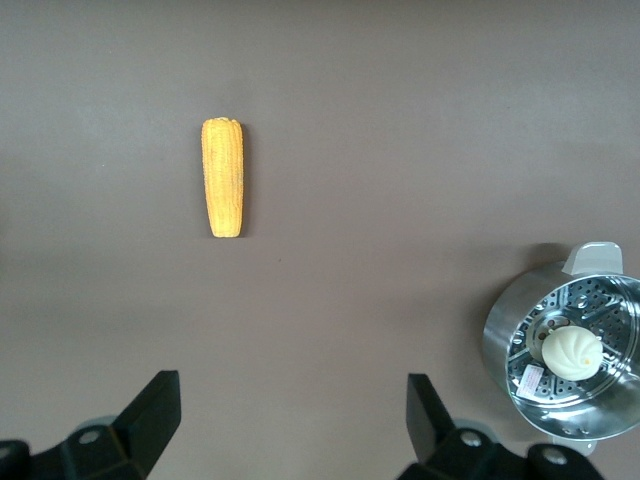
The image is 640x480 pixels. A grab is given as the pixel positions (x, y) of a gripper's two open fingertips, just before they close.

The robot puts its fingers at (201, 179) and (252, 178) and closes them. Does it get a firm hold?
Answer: Yes

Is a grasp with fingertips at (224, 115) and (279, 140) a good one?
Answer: No

